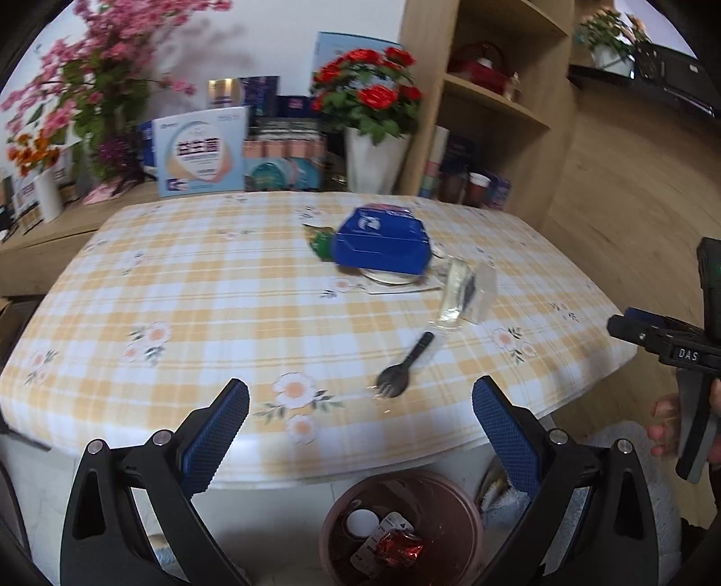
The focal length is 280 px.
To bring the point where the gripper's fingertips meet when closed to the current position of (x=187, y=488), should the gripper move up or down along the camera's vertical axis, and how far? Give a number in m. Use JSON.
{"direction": "down", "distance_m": 0.018}

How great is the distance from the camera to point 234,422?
91 mm

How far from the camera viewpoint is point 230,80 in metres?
0.54

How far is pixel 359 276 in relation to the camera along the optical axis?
1.262 feet

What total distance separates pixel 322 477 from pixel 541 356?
31.1 centimetres

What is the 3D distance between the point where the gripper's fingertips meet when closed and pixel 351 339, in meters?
0.17

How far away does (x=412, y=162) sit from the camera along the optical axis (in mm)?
670

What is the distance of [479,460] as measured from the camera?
655 millimetres

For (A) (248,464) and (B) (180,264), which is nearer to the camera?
(A) (248,464)

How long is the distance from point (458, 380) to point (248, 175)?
62.7cm

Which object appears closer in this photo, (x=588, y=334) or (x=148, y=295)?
(x=148, y=295)

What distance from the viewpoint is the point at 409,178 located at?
2.272 ft

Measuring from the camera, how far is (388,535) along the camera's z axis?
448 millimetres

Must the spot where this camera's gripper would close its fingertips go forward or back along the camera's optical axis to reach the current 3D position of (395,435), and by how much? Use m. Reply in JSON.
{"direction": "forward", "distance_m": 0.090}

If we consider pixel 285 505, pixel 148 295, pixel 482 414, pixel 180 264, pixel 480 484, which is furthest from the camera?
pixel 480 484

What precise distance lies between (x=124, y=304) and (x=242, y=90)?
670 millimetres

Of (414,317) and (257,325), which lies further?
(414,317)

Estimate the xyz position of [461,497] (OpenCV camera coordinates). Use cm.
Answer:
(17.4, 33.4, 35.5)

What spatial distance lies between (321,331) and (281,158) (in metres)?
0.48

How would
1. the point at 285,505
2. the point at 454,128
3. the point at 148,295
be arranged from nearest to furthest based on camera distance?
the point at 148,295 < the point at 285,505 < the point at 454,128

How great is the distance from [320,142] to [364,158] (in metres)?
0.12

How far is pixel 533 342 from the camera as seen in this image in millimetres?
333

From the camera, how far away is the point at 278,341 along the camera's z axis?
277 millimetres

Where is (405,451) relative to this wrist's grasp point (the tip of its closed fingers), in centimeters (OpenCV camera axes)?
(4.1, 9.9, 8.5)

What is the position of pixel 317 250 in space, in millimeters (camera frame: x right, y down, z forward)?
(-61, -73, 402)

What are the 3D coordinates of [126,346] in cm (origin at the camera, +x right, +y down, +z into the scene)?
(-25.9, 5.3, 22.6)

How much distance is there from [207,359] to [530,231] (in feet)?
2.85
